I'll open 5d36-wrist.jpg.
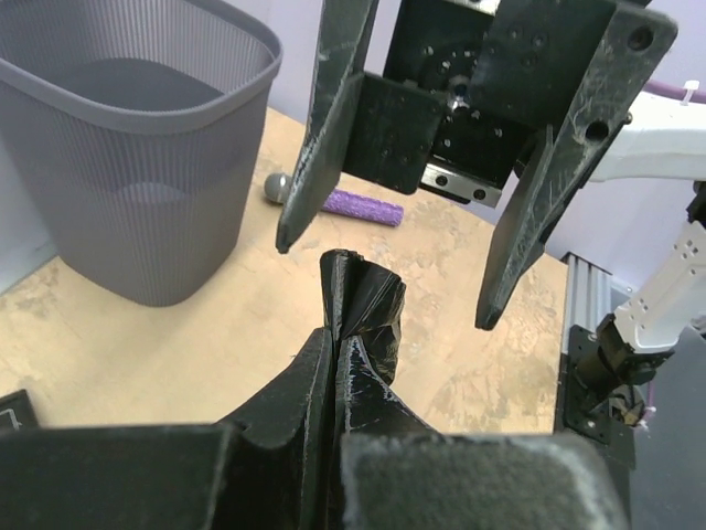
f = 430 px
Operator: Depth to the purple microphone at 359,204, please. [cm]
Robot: 73.8
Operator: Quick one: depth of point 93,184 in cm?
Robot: 38.6
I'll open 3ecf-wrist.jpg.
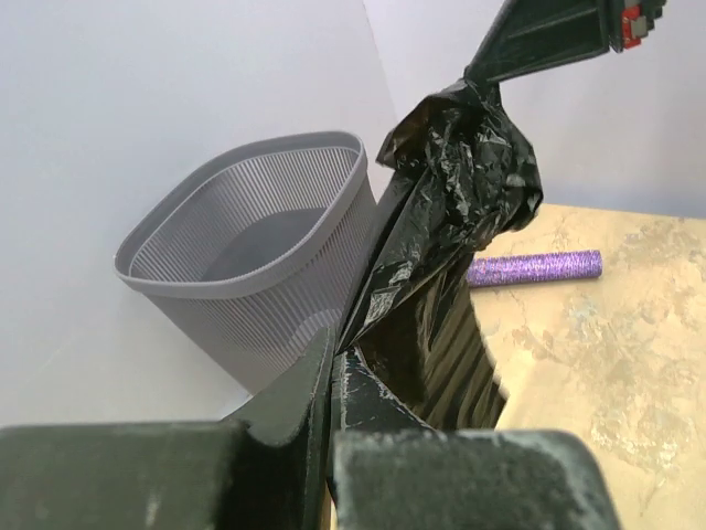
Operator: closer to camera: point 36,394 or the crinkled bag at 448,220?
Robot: crinkled bag at 448,220
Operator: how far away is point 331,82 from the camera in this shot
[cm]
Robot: 68.6
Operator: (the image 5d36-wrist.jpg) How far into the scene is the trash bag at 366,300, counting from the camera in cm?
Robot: 14.9
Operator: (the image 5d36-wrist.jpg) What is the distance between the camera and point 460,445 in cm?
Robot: 3.3
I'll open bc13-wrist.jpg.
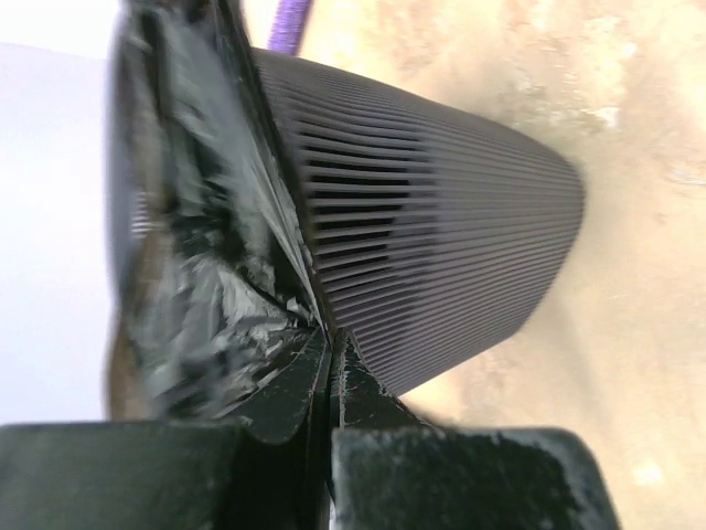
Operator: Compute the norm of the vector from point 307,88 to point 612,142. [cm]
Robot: 25.8
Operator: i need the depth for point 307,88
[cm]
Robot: 18.8
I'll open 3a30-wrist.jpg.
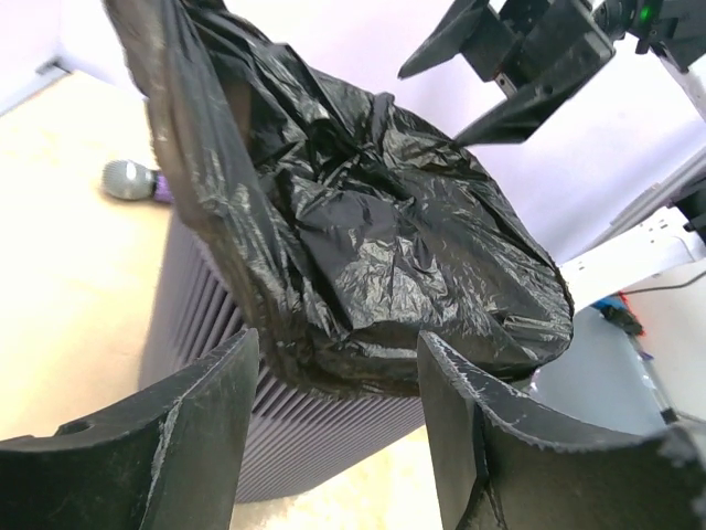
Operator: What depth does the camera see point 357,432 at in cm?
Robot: 29.1
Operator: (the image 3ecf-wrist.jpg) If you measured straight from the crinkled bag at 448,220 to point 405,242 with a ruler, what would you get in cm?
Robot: 2.5
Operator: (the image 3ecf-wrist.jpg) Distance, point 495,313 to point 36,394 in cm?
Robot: 55.6
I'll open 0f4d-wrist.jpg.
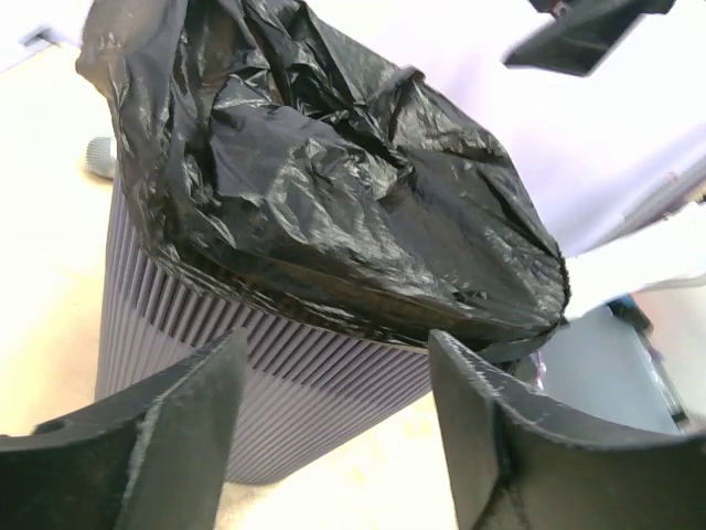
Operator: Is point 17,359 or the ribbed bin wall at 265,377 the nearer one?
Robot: ribbed bin wall at 265,377
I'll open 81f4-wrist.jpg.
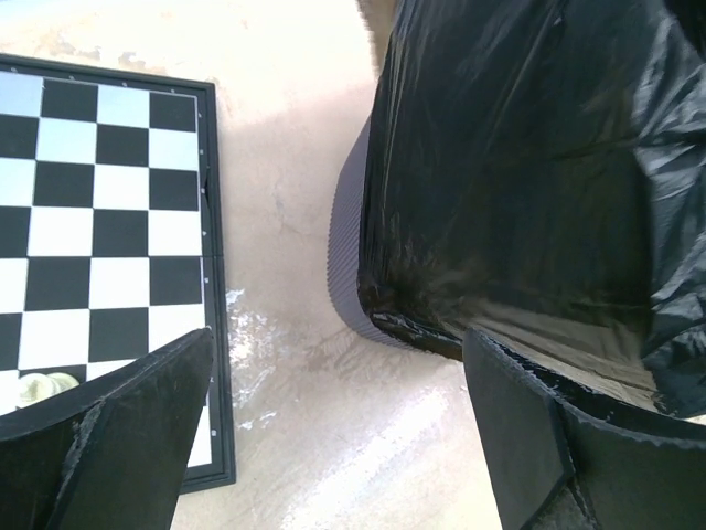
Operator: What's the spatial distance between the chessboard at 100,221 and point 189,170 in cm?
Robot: 7.4
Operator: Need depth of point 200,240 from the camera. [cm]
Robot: 32.2
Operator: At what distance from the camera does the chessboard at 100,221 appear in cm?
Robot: 29.9
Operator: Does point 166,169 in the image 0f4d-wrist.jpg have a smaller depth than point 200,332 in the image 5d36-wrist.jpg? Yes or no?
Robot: yes
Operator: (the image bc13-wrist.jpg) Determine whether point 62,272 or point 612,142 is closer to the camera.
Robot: point 612,142
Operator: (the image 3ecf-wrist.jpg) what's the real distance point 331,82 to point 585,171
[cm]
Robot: 43.2
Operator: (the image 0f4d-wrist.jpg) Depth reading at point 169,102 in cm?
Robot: 16.3
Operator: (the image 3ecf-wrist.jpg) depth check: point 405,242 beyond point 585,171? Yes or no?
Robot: no
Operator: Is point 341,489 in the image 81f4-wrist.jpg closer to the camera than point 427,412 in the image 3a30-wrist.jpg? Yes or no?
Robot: no
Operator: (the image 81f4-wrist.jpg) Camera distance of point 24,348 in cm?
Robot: 26.0
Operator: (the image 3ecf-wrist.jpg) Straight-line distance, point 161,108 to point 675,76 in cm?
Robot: 63.3
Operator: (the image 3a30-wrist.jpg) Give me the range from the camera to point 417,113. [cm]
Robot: 74.2
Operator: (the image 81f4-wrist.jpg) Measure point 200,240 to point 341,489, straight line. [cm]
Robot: 21.6
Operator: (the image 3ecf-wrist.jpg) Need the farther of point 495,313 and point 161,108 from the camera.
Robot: point 495,313
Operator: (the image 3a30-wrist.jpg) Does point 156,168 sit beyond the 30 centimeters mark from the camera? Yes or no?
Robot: yes
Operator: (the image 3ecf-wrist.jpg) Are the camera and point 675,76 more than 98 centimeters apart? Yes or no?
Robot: no
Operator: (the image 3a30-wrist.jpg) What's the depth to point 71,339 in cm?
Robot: 40.1
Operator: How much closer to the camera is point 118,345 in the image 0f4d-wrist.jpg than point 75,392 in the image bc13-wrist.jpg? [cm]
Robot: 32.8
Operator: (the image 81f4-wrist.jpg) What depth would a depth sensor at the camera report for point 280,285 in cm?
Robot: 35.5
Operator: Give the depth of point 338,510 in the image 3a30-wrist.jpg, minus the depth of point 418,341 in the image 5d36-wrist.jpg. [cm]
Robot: -21.1
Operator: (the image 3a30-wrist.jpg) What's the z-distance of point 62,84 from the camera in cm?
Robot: 63.1
